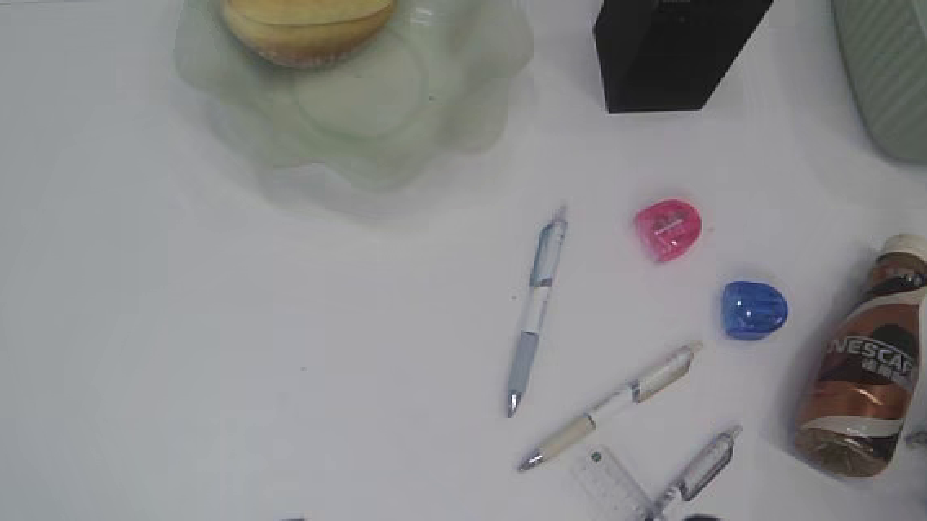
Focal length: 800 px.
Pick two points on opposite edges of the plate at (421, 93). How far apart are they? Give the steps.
Actual span ≈ 18.2 cm
Edge pixels: (211, 94), (508, 94)
Span in pixels = 508 - 211 = 297 px
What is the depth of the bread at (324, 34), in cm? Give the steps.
Actual span ≈ 9.1 cm
Edge pixels: (234, 34), (376, 34)
Span in pixels = 376 - 234 = 142 px
Depth = focal length * actual span / span in pixels = 800 * 9.1 / 142 = 51.3 cm
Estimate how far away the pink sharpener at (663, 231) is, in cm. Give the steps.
Actual span ≈ 4.1 cm
Edge pixels: (643, 242), (699, 214)
Span in pixels = sqrt((699 - 643)^2 + (242 - 214)^2) = 63 px
Depth = focal length * actual span / span in pixels = 800 * 4.1 / 63 = 52.1 cm
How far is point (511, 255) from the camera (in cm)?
52.7
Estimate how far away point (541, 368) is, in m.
0.508
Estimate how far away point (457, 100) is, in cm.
54.1
